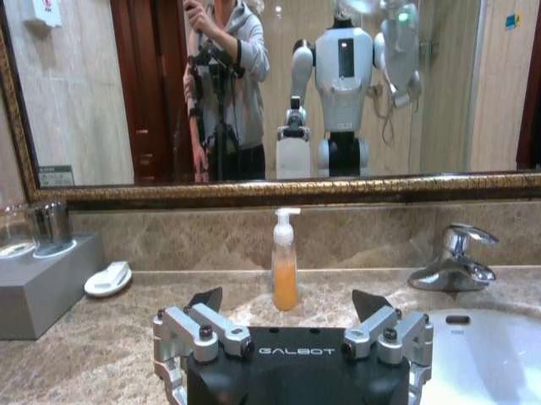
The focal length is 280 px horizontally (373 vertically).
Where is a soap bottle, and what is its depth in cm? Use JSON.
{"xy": [285, 261], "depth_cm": 49.2}
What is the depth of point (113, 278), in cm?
56.0
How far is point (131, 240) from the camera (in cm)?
61.2
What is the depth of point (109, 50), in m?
0.943
